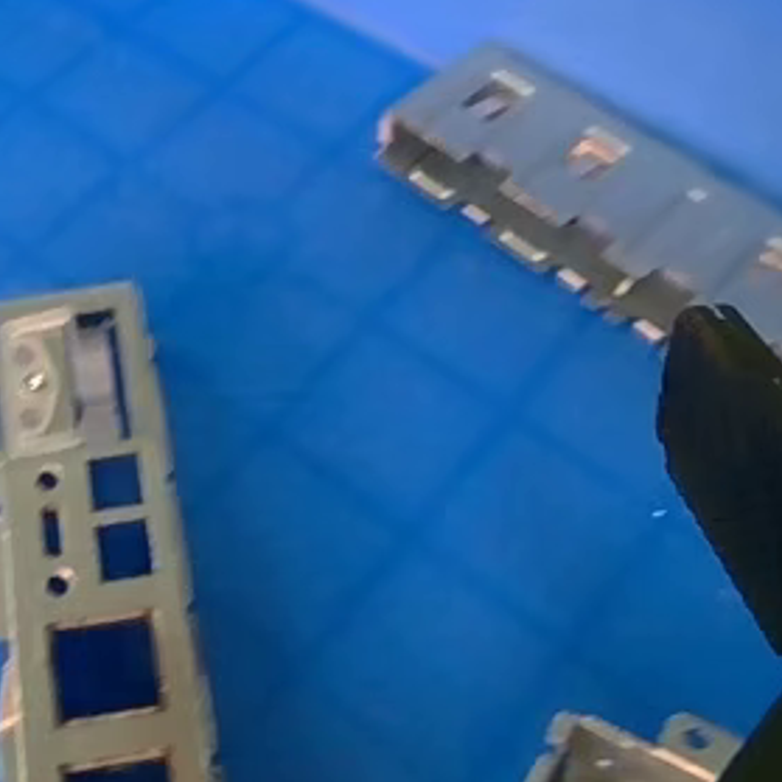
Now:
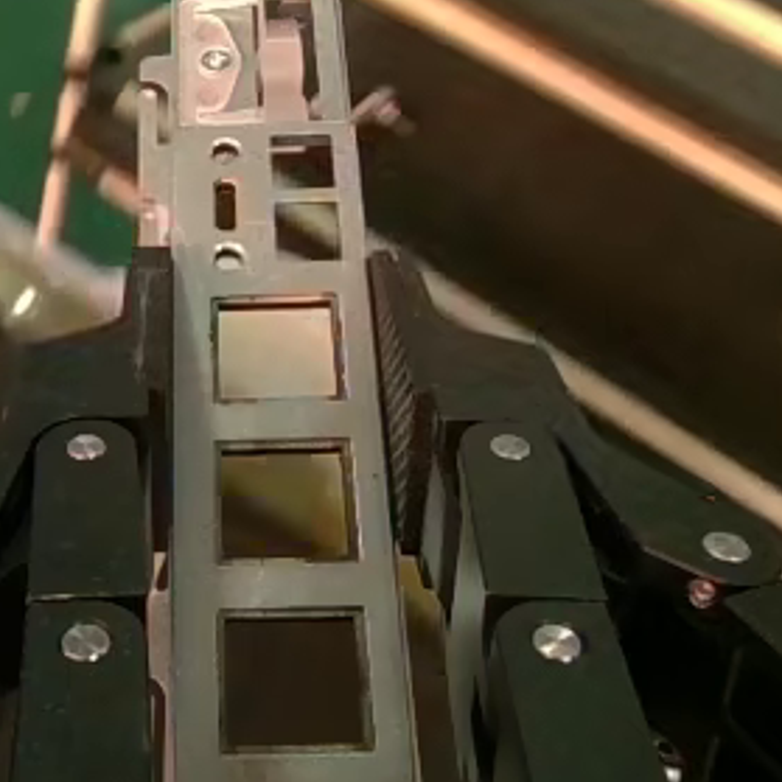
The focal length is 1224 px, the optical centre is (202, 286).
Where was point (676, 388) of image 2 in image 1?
out of view
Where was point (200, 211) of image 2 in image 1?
moved
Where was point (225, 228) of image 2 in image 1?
moved
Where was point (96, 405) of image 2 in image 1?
on the gripper
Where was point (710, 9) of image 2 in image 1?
out of view
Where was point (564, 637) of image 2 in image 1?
on the gripper
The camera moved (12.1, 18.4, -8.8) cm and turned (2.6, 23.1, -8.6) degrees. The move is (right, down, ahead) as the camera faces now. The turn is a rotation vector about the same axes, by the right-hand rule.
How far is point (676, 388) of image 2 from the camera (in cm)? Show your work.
Same point in image 1: out of view, so can't triangulate
Estimated depth ≈ 132.0 cm
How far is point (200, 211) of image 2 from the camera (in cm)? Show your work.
Same point in image 1: it moved, so can't triangulate
Estimated depth ≈ 17.0 cm
